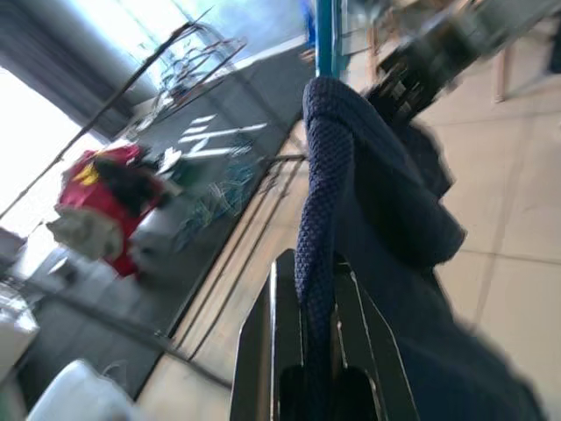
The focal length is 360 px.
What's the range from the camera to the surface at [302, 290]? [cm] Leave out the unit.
7.4
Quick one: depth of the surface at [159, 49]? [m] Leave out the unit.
1.226
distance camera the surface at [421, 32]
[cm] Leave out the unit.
32.1
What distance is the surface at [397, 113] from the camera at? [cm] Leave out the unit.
31.9
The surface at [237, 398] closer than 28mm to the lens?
No
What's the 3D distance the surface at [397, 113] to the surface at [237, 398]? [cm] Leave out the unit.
30.3
